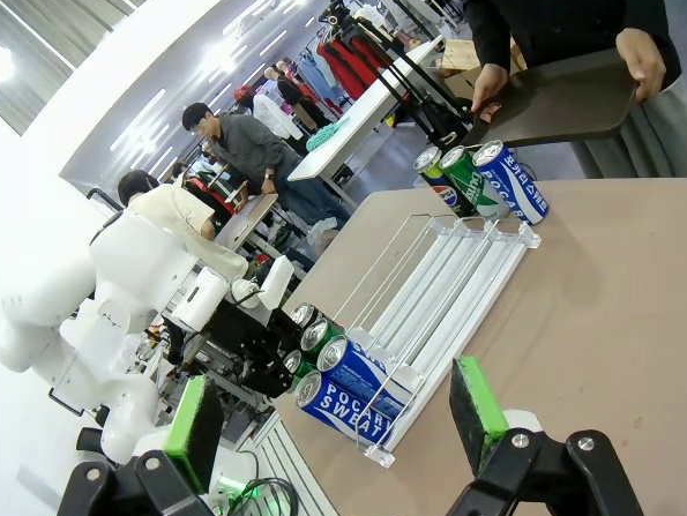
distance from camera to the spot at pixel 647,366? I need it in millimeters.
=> 315 millimeters
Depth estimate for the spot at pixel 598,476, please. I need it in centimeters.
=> 8.3 centimeters
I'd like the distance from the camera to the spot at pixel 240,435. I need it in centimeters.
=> 278.5 centimeters
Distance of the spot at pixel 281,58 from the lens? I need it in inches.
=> 176.7 inches
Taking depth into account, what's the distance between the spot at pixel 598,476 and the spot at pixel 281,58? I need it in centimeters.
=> 507.5 centimeters
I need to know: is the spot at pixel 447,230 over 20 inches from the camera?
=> yes
